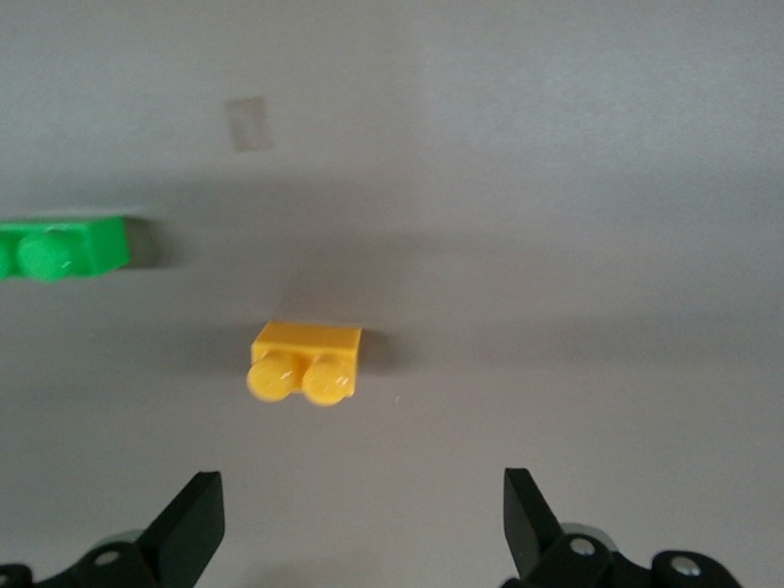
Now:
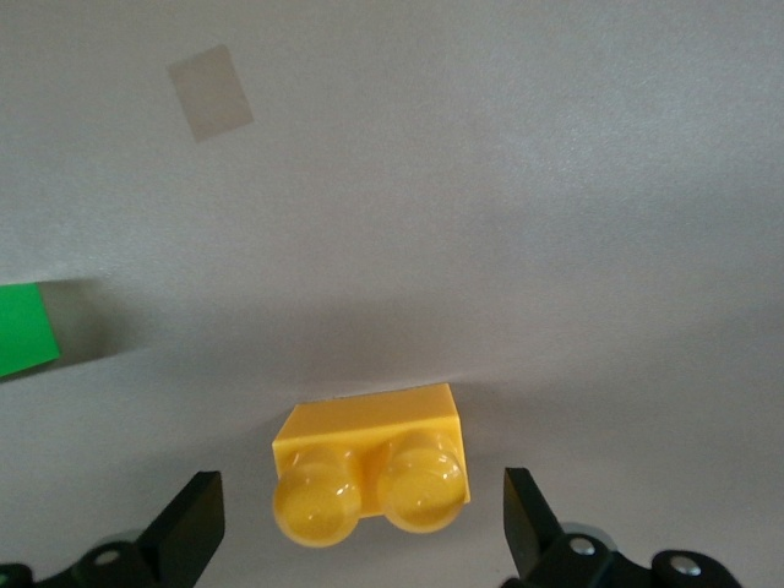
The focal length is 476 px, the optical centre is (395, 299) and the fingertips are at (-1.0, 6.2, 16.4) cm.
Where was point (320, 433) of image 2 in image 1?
[279, 342]
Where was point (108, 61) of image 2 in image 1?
[187, 91]
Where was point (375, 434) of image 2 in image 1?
[308, 350]
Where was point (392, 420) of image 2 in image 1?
[320, 344]
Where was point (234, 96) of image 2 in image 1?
[264, 130]
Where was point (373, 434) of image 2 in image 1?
[307, 350]
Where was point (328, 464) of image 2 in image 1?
[280, 360]
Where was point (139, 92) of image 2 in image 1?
[204, 114]
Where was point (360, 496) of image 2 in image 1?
[294, 379]
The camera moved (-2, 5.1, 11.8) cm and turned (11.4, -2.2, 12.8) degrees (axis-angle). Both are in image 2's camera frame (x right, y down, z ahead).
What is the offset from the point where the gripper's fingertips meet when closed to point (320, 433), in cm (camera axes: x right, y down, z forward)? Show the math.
Match in image 1: (279, 342)
Lens distortion: small
With the camera's turn undone = (279, 342) rotated by (-11.4, 2.2, -12.8) degrees = (317, 463)
Parallax in y = 463 - 433 = 30 px
Pixels from centre = 463 - 299 = 164 px
Depth = (focal length * move down - pixels from centre * move ahead) / parallax = (476 * 5.1 - 164 * 11.8) / 30 = (2427.6 - 1935.2) / 30 = 492.4 / 30 = 16.4 cm
Right of the camera = (x - centre x) * depth / focal length = (320 - 395) * 16.4 / 476 = -2.6 cm
Down from the camera = (y - centre y) * depth / focal length = (433 - 299) * 16.4 / 476 = 4.6 cm
Offset = (right, down, depth) - fingertips = (-2.6, 4.6, 16.4) - (-1.0, 6.2, 16.4) = (-1.6, -1.6, 0.0) cm
If I closed now, would that point be between the fingertips? maybe
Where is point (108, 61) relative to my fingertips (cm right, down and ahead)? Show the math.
Match in image 1: (187, 91)
Lens distortion: small
With the camera's turn undone = (187, 91) rotated by (-11.4, 2.2, -12.8) degrees = (191, 242)
Parallax in y = 242 - 61 = 181 px
Pixels from centre = 242 - 299 = -57 px
Depth = (focal length * move down - pixels from centre * move ahead) / parallax = (476 * 5.1 - (-57) * 11.8) / 181 = (2427.6 - (-672.6)) / 181 = 3100.2 / 181 = 17.1 cm
Right of the camera ~ -10.5 cm
Down from the camera ~ -8.6 cm
Offset = (right, down, depth) - fingertips = (-10.5, -8.6, 17.1) - (-1.0, 6.2, 16.4) = (-9.5, -14.8, 0.7) cm
If I closed now, would that point be between the fingertips? no
